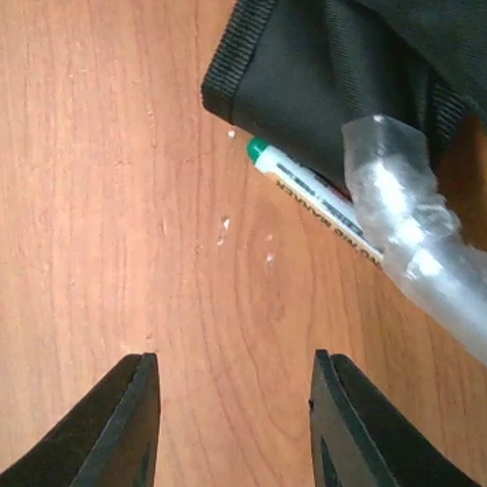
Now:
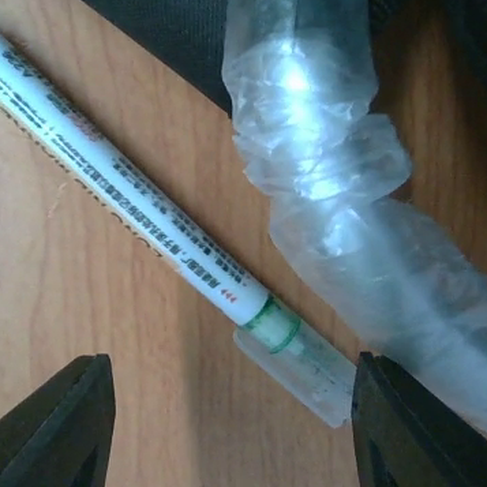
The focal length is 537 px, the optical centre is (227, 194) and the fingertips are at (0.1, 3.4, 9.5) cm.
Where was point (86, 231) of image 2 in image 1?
[340, 269]
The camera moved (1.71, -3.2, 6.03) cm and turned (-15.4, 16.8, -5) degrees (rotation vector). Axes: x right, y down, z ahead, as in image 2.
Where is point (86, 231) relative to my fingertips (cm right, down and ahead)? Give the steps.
Same point in image 1: (340, 269)
Lens distortion: small
With the camera's turn undone = (340, 269) rotated by (15.4, -16.8, 5) degrees = (179, 125)
Disparity in y = 125 - 231 = -106 px
Pixels from centre = 125 - 194 = -69 px
Depth = (focal length * move down - pixels from centre * move ahead) / disparity = (537 * (-3.2) - (-69) * 6.03) / (-106) = (-1718.4 - (-416.07)) / (-106) = -1302.33 / (-106) = 12.3 cm
Right of the camera = (x - centre x) * depth / focal length = (86 - 227) * 12.3 / 537 = -3.2 cm
Down from the camera = (y - centre y) * depth / focal length = (231 - 194) * 12.3 / 537 = 0.8 cm
Offset = (right, down, depth) - fingertips = (-3.2, 0.8, 12.3) - (0.1, 3.4, 9.5) = (-3.3, -2.6, 2.8) cm
Would the fingertips close on that exact spot? no
